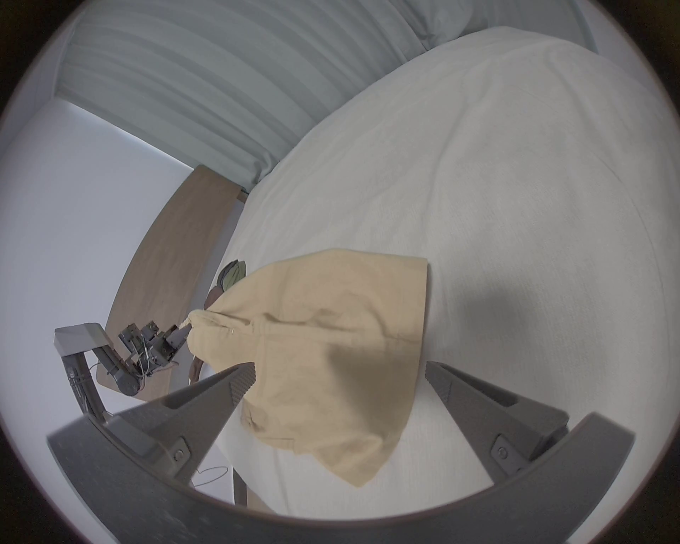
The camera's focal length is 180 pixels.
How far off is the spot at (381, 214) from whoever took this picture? 0.23 m
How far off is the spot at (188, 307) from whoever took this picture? 0.81 m
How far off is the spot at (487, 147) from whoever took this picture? 0.15 m
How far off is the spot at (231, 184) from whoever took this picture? 1.20 m
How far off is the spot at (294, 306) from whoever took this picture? 0.20 m
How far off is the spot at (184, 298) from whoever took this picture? 0.80 m
